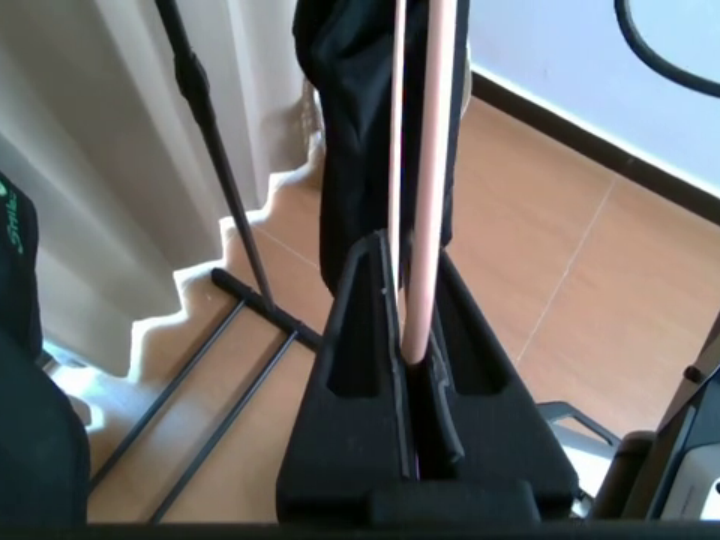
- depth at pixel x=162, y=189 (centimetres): 93.5
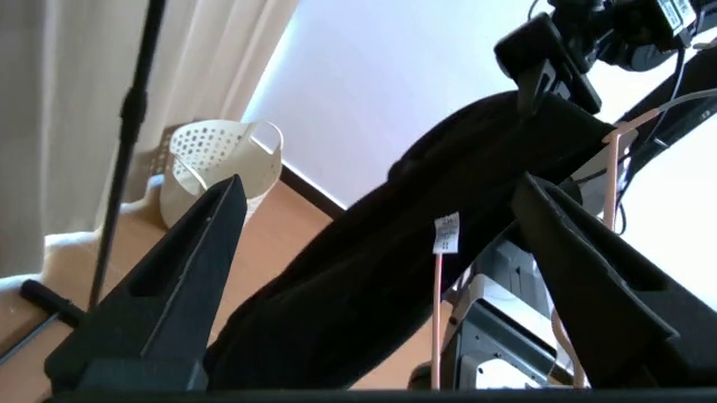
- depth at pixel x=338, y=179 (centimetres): 168.9
